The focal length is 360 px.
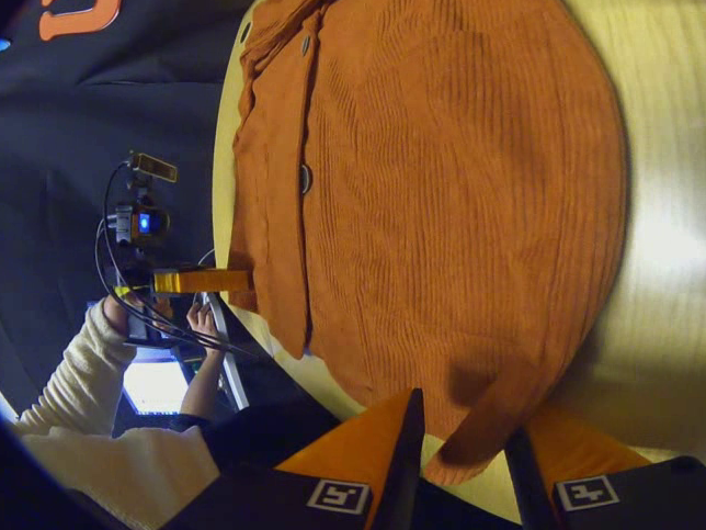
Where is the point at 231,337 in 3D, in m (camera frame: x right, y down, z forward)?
(-0.320, 0.206, 0.852)

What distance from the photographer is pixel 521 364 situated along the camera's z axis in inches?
4.45

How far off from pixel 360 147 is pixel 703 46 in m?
0.18

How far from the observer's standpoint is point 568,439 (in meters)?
0.08

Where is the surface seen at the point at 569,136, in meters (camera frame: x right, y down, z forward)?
(0.068, -0.048, 0.091)

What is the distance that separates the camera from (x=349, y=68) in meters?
0.20

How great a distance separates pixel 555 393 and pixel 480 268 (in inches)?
2.61

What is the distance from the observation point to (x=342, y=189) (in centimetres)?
21.6

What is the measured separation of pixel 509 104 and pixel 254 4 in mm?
767

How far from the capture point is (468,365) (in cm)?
14.1

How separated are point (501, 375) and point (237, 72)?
70.0 centimetres

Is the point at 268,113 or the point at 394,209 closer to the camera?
the point at 394,209

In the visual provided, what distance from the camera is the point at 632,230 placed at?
0.268 ft

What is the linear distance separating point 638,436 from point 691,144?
119 millimetres

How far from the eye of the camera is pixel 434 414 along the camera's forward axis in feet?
0.54

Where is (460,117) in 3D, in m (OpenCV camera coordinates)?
(0.041, -0.068, 0.126)

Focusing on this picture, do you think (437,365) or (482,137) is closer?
(482,137)

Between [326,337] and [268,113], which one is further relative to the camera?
[268,113]

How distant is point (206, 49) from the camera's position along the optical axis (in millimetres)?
742

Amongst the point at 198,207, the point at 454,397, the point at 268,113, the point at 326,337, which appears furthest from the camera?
the point at 198,207

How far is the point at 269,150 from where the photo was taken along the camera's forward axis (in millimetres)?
333

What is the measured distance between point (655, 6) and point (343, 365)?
0.28 m

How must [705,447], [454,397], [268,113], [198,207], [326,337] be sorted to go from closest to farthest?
1. [705,447]
2. [454,397]
3. [326,337]
4. [268,113]
5. [198,207]
